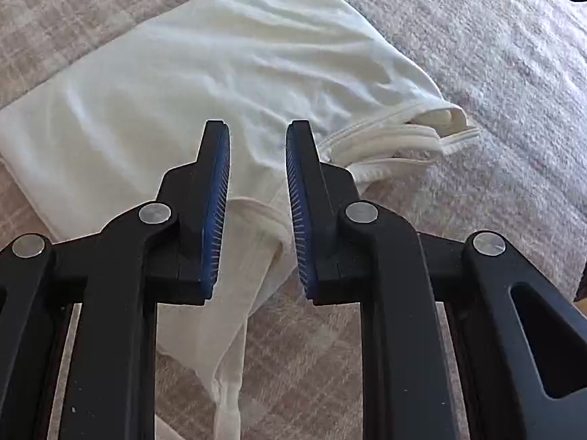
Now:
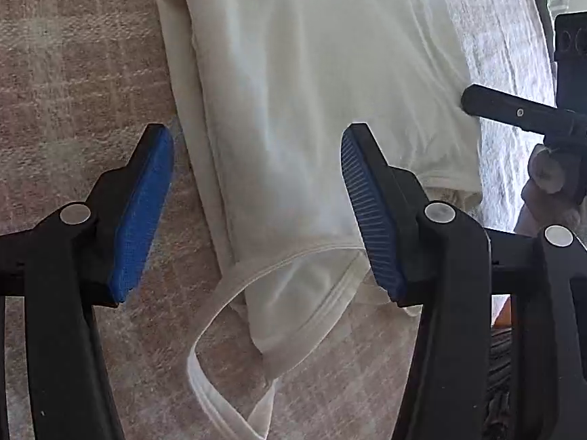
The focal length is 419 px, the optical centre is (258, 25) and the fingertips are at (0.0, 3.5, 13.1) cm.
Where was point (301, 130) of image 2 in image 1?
[124, 188]
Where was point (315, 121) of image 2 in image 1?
[127, 170]
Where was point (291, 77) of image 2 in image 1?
[94, 155]
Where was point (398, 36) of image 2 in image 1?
[212, 45]
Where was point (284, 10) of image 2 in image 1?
[64, 107]
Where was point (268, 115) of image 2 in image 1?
[83, 203]
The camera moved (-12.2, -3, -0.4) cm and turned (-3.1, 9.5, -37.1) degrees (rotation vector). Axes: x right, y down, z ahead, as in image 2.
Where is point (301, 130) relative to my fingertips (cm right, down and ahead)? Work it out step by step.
In image 1: (124, 188)
Lens distortion: too large to triangulate
Depth by eye: about 14.3 cm
Right of the camera = (x - centre x) * depth / focal length = (301 - 258) * 14.3 / 419 = 1.5 cm
Down from the camera = (y - centre y) * depth / focal length = (130 - 25) * 14.3 / 419 = 3.6 cm
Offset = (right, down, depth) - fingertips = (1.5, 3.6, 14.3) - (0.0, 3.5, 13.1) = (1.5, 0.1, 1.2) cm
If I closed now, would that point be between the fingertips? maybe
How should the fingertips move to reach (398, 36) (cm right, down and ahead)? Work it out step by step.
In image 1: (212, 45)
Lens distortion: small
With the camera's turn undone = (212, 45) rotated by (3.1, -9.5, 37.1) degrees = (149, -31)
Disparity in x = 149 - 398 = -249 px
Pixels from centre = 149 - 258 = -109 px
Depth = (focal length * move right - pixels from centre * move ahead) / disparity = (419 * (-12.2) - (-109) * (-0.4)) / (-249) = (-5111.8 - 43.6) / (-249) = -5155.4 / (-249) = 20.7 cm
Right of the camera: about 7.2 cm
Down from the camera: about 0.6 cm
Offset = (right, down, depth) - fingertips = (7.2, 0.6, 20.7) - (0.0, 3.5, 13.1) = (7.2, -2.9, 7.6) cm
If I closed now, would that point be between the fingertips? no
